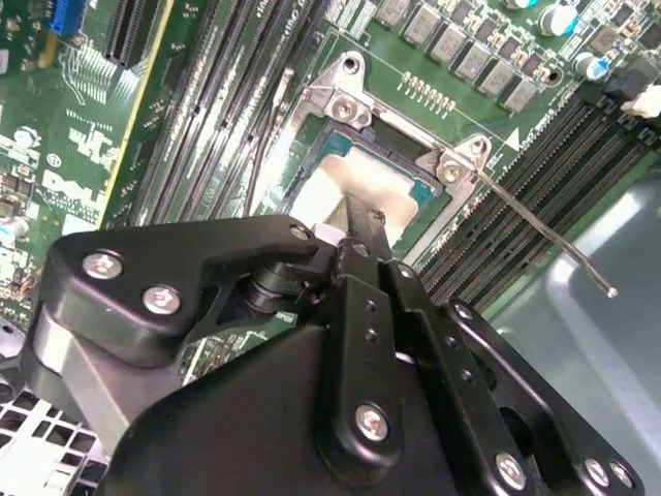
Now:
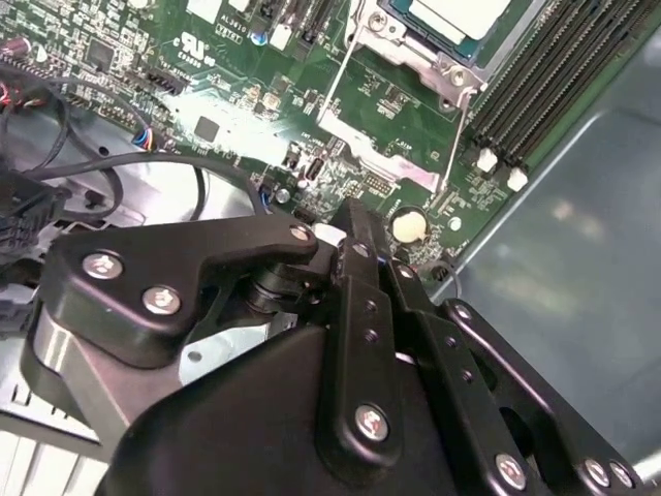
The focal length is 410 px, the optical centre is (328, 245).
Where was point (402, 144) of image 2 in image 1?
hidden
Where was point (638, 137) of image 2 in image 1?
hidden
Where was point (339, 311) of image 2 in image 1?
on the gripper
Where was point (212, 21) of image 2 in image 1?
hidden
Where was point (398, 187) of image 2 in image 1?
hidden
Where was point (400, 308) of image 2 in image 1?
on the gripper
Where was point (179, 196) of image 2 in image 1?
hidden
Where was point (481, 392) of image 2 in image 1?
on the gripper
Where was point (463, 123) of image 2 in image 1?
hidden
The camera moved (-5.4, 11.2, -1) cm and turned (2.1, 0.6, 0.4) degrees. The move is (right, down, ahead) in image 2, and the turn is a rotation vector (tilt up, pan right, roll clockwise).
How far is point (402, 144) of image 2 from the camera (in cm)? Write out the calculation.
Match in image 1: hidden, so can't triangulate
Depth ≈ 22.0 cm
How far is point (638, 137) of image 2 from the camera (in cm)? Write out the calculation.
Match in image 1: hidden, so can't triangulate
Depth ≈ 17.5 cm
